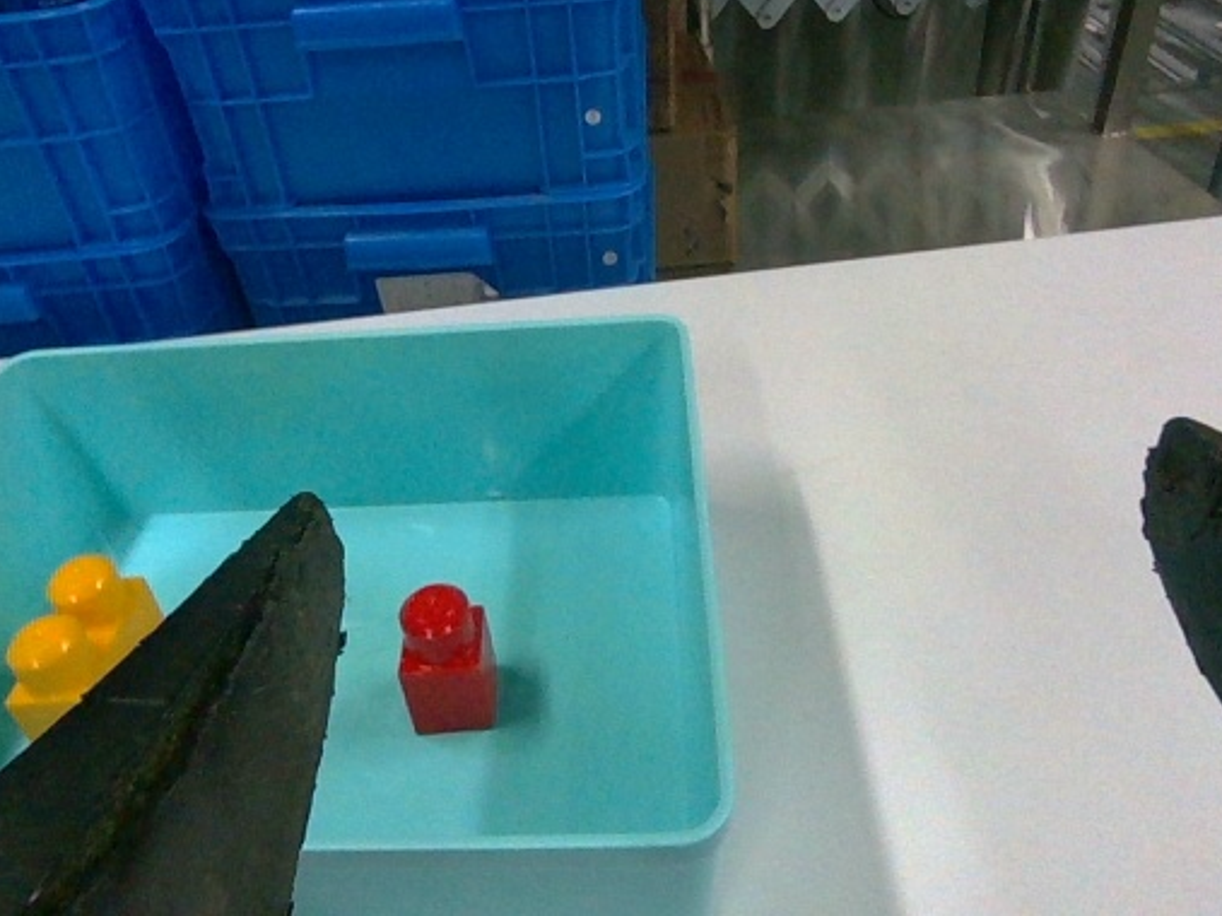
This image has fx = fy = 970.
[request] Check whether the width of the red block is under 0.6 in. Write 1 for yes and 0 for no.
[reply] 0
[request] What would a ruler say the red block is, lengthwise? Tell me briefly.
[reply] Around 2.2 in, longest side.
